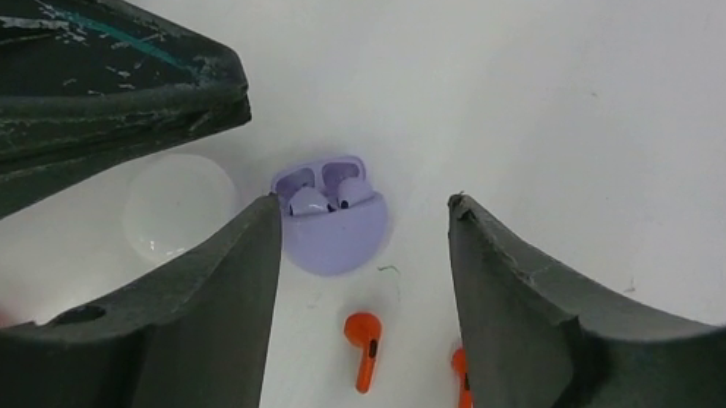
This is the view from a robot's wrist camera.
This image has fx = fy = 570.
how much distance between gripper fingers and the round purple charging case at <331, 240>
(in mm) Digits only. 101
